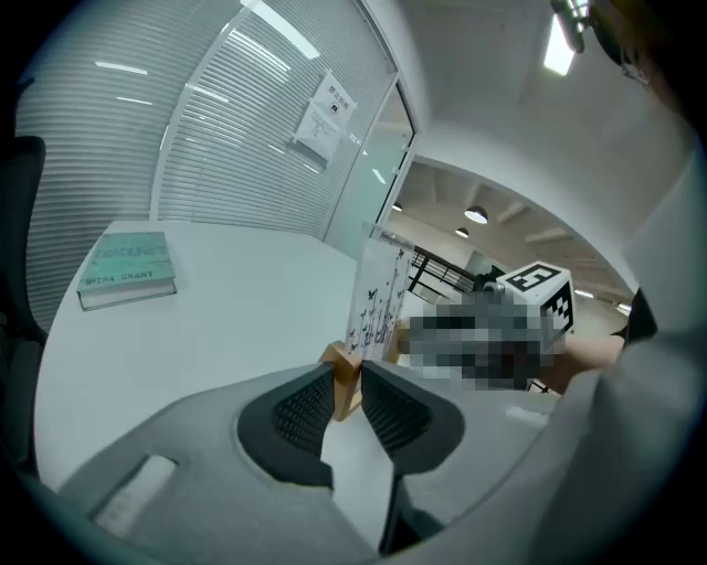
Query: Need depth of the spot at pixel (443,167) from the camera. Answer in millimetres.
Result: The camera is 1852 millimetres from the spot at pixel (443,167).
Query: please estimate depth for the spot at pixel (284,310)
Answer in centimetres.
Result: Maybe 32.0 centimetres.
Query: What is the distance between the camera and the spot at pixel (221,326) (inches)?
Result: Roughly 8.5 inches.
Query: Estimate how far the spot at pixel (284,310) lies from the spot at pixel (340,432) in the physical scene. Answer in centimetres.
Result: That's roughly 23.7 centimetres.
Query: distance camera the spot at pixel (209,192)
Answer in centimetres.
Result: That's 53.6 centimetres.
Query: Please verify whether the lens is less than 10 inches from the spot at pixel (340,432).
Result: yes
